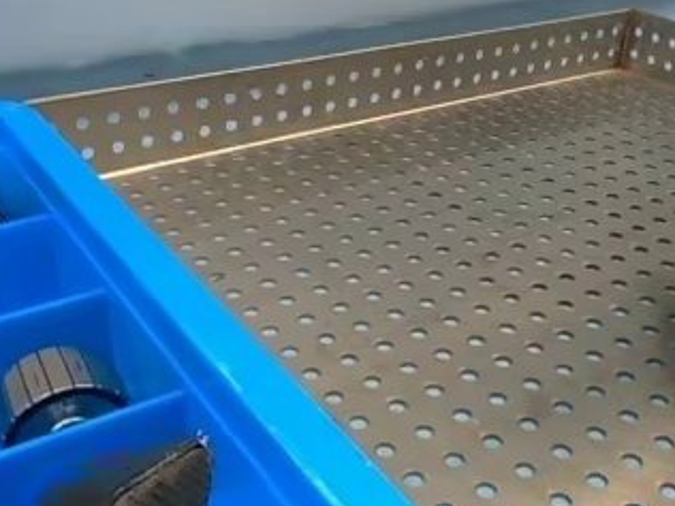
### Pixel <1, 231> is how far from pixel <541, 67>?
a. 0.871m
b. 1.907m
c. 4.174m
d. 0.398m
d

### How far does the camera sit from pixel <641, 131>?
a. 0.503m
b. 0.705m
a

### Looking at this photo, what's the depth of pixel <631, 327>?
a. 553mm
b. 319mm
b

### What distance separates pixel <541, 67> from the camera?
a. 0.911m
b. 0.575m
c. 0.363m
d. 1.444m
b

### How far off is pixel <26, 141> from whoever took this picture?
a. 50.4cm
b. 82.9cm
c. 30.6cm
c

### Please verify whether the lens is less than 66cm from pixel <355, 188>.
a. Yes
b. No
a

